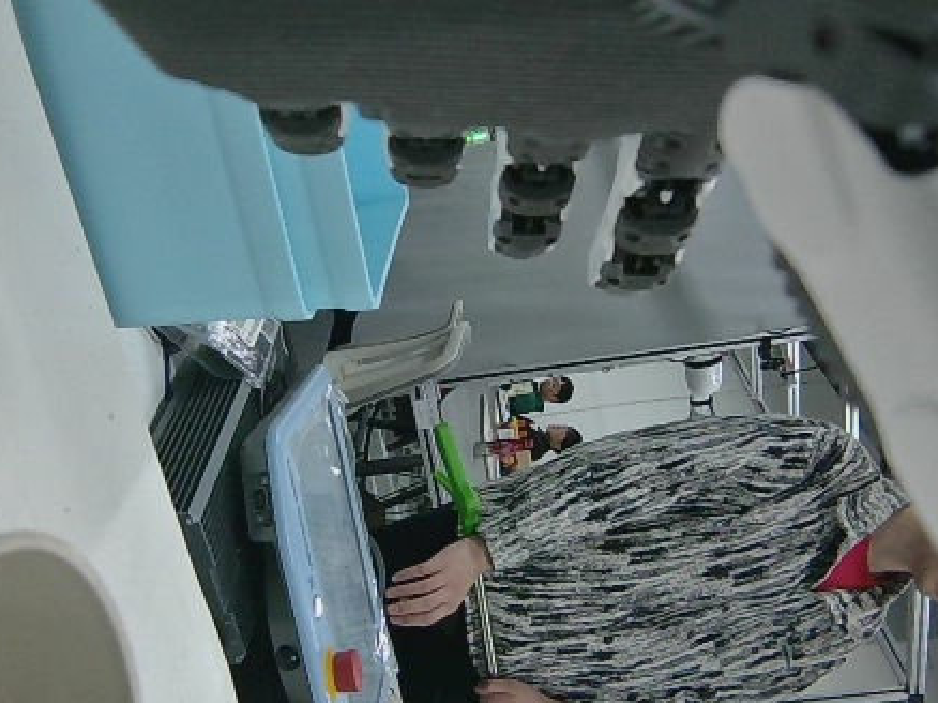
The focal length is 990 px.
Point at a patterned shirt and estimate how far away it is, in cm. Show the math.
Location: (660, 558)
Opposite edges: (490, 607), (856, 541)
Size in pixels = √((856 - 490)² + (607 - 541)²) = 372 px
Physical size ≈ 56.8 cm
Depth = focal length × physical size / size in pixels = 990 × 56.8 / 372 = 151.2 cm
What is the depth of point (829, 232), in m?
0.082
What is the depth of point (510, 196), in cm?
17.3
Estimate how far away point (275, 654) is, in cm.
66.2
